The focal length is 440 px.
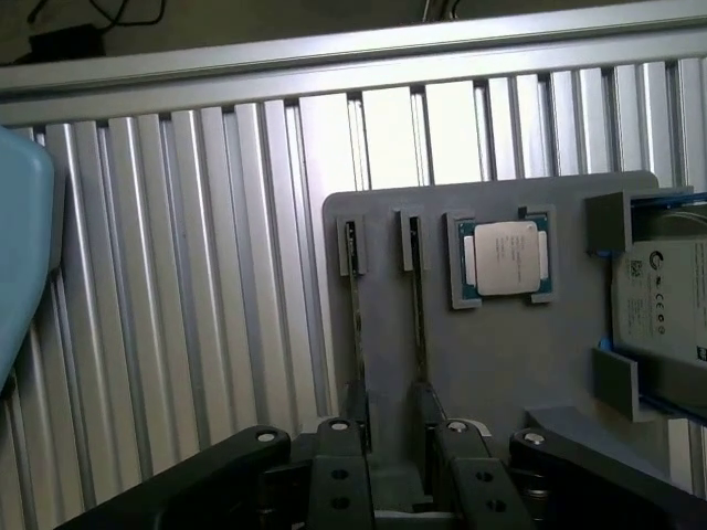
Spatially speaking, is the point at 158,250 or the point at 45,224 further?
the point at 158,250

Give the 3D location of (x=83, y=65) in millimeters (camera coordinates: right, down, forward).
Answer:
(-167, -127, 267)

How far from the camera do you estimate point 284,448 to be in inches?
3.95

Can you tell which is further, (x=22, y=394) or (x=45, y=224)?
(x=22, y=394)

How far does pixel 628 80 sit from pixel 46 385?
41.9 centimetres

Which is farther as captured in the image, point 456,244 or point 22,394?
point 22,394

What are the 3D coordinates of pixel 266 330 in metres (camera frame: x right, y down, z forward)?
(-0.054, 0.039, 0.277)

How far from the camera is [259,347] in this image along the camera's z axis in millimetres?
277

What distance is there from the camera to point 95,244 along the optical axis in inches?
10.82

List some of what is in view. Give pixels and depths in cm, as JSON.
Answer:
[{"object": "processor chip", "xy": [508, 257], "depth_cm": 25.3}, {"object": "ram", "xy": [418, 320], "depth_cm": 25.9}, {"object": "hard drive", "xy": [663, 299], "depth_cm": 21.9}, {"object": "grey holder", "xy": [486, 374], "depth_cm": 27.0}]

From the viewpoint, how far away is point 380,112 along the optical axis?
10.69 inches

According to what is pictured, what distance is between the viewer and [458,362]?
27.0 centimetres

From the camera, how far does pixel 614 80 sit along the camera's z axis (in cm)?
27.1

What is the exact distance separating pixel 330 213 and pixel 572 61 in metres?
0.179

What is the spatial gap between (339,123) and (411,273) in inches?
4.09

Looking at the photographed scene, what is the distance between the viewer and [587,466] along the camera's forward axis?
88mm

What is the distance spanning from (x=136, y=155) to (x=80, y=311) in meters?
0.107

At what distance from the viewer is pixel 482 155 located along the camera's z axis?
10.78 inches
